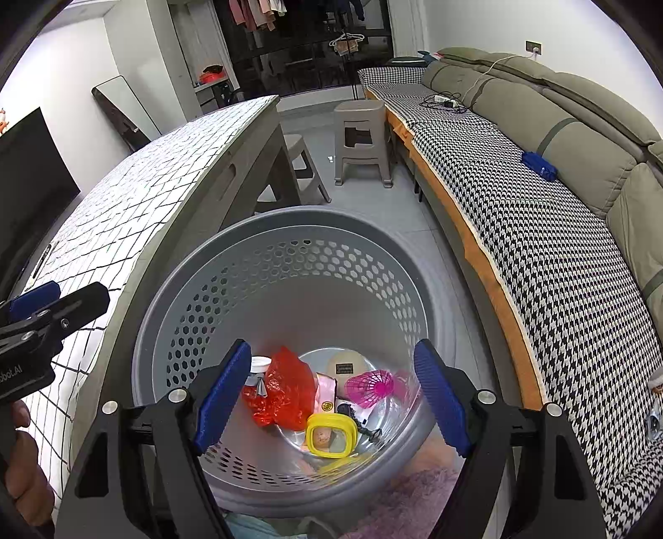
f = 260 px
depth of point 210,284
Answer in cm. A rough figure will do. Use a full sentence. From the lens, point 210,284 is about 26 cm away.
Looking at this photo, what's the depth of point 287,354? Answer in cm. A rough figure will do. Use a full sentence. The z-distance from the camera to point 287,354 is 34 cm.
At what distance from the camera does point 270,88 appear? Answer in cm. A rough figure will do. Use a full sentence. Seen from the camera, point 270,88 lies at a depth of 291 cm.
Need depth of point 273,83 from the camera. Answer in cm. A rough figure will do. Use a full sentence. The distance from the camera to point 273,83 is 285 cm.
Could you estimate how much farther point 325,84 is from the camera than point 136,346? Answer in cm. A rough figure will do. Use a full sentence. The distance from the camera to point 325,84 minus the distance to point 136,346 comes out to 273 cm.
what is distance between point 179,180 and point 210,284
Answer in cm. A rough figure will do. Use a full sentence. Measured in 3D, the distance from point 179,180 to point 210,284 is 21 cm.
